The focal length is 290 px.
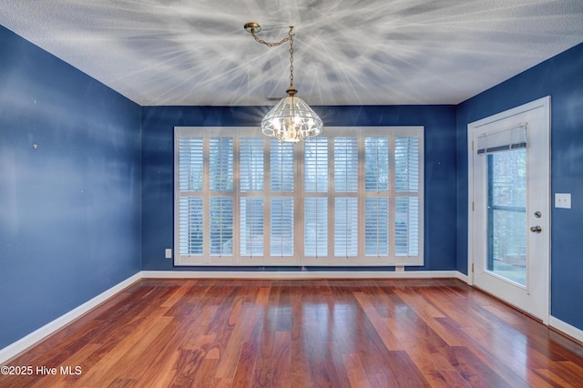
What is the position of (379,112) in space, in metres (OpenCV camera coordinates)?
(1.22, -1.13, 4.06)

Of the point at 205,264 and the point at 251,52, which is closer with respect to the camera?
the point at 251,52

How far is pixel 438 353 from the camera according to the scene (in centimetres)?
221

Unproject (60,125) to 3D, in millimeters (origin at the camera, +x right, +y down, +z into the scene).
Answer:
(-2104, -627, 2666)

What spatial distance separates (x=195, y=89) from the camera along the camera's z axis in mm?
3432

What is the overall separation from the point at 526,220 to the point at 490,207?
1.93 feet

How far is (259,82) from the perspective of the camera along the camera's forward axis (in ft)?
10.5

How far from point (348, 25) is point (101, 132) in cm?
283

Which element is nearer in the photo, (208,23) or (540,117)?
(208,23)

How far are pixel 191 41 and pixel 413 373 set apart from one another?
2.95 meters

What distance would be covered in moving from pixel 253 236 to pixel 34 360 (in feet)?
7.88

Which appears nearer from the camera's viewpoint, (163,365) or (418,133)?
(163,365)

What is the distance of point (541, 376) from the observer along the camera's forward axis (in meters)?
1.95

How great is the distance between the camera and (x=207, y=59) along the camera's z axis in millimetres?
2668

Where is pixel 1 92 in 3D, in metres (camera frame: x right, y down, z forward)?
(-2.10, -0.73, 2.12)

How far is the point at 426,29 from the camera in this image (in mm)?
2164

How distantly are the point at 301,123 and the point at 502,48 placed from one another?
184cm

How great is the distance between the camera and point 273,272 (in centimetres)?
405

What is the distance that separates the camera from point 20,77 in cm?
227

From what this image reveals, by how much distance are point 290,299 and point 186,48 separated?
2700 mm

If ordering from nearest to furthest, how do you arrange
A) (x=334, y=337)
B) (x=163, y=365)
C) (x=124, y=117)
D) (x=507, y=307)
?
(x=163, y=365) < (x=334, y=337) < (x=507, y=307) < (x=124, y=117)

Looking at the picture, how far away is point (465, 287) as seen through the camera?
3.70 m

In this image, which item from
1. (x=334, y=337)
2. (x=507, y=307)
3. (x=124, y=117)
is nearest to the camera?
(x=334, y=337)
